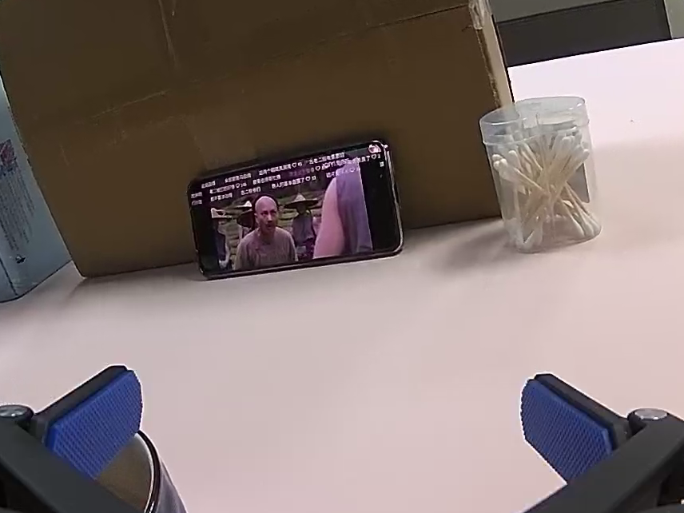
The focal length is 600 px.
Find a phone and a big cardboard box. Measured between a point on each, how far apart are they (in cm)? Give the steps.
Phone: at (329, 205), depth ~ 42.7 cm
Big cardboard box: at (302, 0), depth ~ 40.0 cm
Difference in the image plane ~ 14.6 cm
Depth difference = 42.7 - 40.0 = 2.7 cm
Distance = sqrt(difference in the image plane**2 + depth difference**2) = sqrt(14.6**2 + 2.7**2) = 14.8 cm
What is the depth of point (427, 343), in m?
0.30
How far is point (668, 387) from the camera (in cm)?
20.4
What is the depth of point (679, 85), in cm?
58.4
